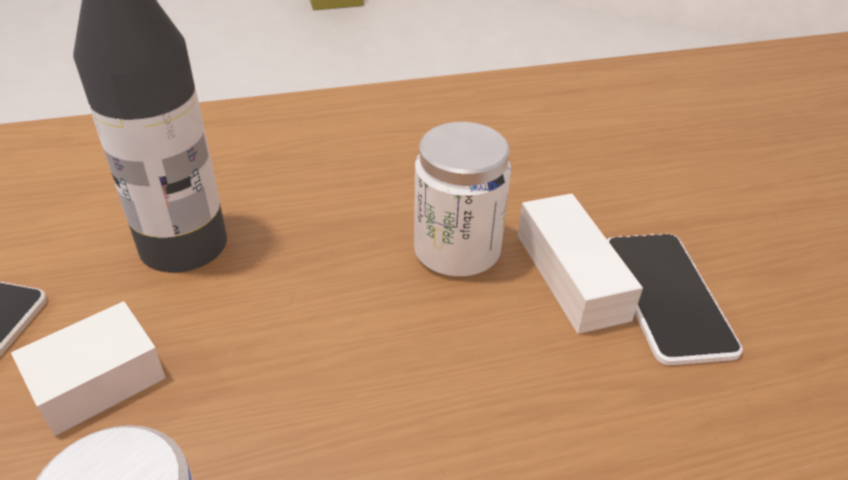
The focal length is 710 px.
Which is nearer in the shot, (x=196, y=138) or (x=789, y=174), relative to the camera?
(x=196, y=138)

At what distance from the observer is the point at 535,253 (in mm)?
611

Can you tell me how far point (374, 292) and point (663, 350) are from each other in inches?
9.10

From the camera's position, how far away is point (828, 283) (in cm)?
60.8

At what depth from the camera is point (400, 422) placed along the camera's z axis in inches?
19.45

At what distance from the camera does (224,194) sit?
0.681 metres

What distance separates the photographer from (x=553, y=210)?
0.611 meters

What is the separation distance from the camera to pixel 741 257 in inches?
24.81

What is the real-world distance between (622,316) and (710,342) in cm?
6.7

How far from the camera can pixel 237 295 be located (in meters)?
0.581

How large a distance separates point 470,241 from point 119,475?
1.034ft

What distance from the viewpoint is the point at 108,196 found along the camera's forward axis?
0.674 metres

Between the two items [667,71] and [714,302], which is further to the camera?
[667,71]

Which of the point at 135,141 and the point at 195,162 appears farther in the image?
the point at 195,162

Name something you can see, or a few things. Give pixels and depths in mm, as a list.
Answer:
- phone (675, 302): 575 mm
- block (88, 367): 481 mm

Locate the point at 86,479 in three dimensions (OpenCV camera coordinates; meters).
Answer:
(-0.160, 0.114, 0.338)

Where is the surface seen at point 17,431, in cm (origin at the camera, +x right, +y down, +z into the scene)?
(-27.6, 13.0, 48.2)

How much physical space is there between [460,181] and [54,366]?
31.1 centimetres
